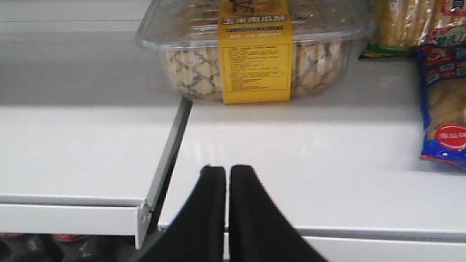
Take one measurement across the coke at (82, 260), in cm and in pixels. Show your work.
Actual size ~ 7.1 cm
Edge pixels: (62, 260), (114, 260)
Size in pixels = 114 - 62 = 52 px
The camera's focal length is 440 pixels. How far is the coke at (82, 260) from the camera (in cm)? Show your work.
Distance = focal length * actual size / size in pixels = 440 * 7.1 / 52 = 60.1 cm
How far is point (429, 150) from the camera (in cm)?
35.7
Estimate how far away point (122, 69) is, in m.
0.58
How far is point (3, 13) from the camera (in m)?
0.69
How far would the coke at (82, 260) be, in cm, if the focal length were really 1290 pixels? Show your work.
Distance = focal length * actual size / size in pixels = 1290 * 7.1 / 52 = 176.1 cm
